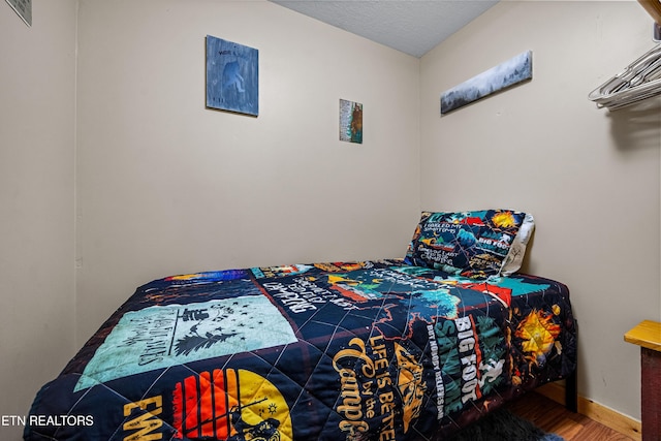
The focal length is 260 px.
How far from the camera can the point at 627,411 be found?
118 cm

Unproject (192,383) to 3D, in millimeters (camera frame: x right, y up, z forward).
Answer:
(-301, -356, 572)

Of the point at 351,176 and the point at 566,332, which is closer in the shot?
the point at 566,332

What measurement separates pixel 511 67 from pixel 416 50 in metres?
0.86

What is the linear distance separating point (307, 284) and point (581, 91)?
1697mm

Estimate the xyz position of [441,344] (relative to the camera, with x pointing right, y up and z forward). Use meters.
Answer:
(0.37, -0.42, 0.88)

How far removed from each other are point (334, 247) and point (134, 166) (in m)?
1.31

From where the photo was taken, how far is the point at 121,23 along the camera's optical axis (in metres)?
1.41

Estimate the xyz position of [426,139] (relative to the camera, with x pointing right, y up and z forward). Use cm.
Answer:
(82, 69, 224)

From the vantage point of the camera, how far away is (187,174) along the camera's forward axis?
1535 millimetres

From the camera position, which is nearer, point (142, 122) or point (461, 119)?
point (142, 122)

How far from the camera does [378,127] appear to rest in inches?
84.3

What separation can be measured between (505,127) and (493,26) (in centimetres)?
69

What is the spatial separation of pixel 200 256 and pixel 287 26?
5.37 feet

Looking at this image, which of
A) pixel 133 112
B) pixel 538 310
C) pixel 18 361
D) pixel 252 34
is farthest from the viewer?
pixel 252 34

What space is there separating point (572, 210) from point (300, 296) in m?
1.45

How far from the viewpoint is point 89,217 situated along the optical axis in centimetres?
135

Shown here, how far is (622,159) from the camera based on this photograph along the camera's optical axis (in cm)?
120

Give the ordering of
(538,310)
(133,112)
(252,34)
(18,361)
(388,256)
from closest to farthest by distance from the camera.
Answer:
(18,361) < (538,310) < (133,112) < (252,34) < (388,256)

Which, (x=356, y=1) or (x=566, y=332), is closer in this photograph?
(x=566, y=332)

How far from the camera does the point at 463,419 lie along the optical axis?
35.4 inches

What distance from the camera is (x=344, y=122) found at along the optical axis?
1.99m

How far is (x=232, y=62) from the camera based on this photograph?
5.30 feet
